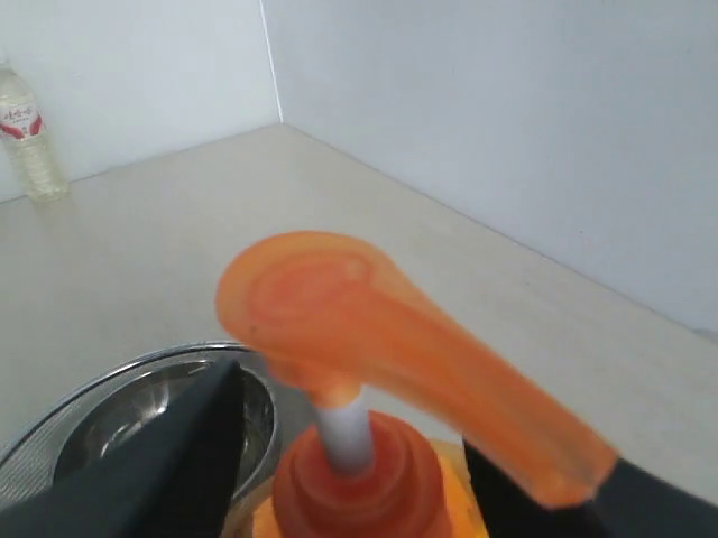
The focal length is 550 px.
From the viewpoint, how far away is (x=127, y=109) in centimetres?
95.8

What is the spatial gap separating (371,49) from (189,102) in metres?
0.41

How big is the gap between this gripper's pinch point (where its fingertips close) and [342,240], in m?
0.57

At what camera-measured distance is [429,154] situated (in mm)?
740

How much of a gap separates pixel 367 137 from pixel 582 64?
40.8cm

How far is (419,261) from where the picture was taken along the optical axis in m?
0.64

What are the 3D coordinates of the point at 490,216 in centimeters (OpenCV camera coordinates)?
(16.2, -3.6, 67.7)

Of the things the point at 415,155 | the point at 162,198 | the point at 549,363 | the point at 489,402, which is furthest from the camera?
the point at 162,198

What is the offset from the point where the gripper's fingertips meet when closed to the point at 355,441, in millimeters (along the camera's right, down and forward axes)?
(0, 4, -17)

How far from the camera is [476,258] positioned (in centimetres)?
63.2

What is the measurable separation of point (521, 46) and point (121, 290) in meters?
0.51

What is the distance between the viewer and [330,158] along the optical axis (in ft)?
3.10

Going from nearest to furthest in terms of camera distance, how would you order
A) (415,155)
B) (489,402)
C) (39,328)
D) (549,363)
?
1. (489,402)
2. (549,363)
3. (39,328)
4. (415,155)

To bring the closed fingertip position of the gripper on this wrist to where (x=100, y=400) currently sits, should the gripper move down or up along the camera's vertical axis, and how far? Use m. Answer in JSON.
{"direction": "down", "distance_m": 0.075}

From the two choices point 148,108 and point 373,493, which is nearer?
point 373,493

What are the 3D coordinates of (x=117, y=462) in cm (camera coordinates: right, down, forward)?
(-3.3, 2.9, 7.6)

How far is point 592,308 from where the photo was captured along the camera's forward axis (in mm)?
535

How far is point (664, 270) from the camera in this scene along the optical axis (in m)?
0.50

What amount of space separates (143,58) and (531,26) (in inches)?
26.55

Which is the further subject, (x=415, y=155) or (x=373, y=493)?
(x=415, y=155)

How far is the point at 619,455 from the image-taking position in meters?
0.39

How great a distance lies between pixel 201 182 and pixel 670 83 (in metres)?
0.69

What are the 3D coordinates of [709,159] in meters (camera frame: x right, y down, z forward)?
(0.272, -0.067, 0.433)

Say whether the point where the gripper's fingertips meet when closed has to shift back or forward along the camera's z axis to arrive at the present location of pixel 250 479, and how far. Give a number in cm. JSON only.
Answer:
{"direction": "forward", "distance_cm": 19.8}

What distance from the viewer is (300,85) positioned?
3.285ft

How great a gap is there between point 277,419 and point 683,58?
397 millimetres

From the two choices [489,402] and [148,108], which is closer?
[489,402]
